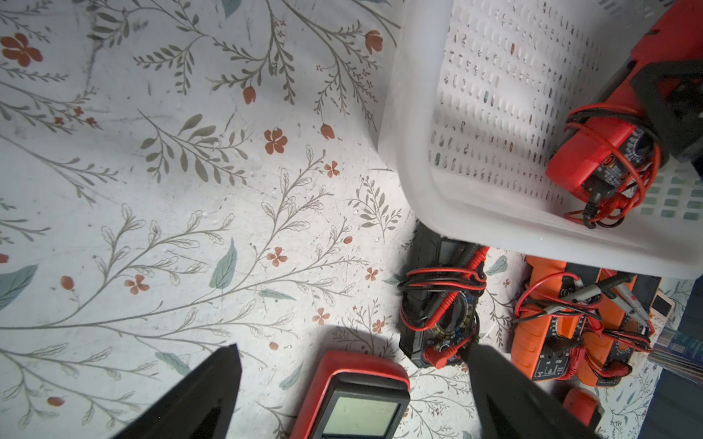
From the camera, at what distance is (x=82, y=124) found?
13.8cm

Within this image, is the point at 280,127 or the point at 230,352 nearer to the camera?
the point at 230,352

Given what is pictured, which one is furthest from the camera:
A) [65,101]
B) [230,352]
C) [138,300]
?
[138,300]

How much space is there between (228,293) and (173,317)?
0.118ft

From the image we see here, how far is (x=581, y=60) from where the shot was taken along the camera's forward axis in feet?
0.862

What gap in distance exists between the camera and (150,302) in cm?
16.3

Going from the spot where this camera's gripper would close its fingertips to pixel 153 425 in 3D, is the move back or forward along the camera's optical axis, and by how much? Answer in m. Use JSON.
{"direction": "back", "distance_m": 0.034}

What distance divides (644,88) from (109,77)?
399 mm

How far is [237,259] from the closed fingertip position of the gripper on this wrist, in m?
0.119

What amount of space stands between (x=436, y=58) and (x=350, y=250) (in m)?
0.144

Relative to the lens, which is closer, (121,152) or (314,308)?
(121,152)

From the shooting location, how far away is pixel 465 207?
0.113m

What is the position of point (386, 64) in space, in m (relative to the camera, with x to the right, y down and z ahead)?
(0.028, -0.116, 0.195)

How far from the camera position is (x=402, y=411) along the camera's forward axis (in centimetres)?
21.5

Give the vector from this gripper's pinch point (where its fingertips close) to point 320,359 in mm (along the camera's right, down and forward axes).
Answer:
(-27, 65, 121)

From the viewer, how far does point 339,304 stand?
214 mm

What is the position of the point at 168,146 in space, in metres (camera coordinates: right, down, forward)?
(-0.113, -0.043, 0.154)

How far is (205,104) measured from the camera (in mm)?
157

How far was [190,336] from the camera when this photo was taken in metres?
0.175

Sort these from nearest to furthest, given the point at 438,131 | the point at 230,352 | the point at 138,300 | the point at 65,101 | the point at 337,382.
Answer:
the point at 230,352 → the point at 65,101 → the point at 138,300 → the point at 337,382 → the point at 438,131

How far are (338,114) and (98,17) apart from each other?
0.465ft

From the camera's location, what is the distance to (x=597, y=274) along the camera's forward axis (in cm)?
28.4

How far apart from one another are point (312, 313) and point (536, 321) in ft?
0.806

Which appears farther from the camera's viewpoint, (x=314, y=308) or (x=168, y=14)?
(x=314, y=308)

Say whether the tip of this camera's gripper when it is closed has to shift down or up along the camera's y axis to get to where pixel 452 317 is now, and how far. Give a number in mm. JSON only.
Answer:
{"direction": "down", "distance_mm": 28}

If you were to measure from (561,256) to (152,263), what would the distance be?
0.833 ft

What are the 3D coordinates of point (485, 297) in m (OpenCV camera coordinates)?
(0.153, 0.083, 0.282)
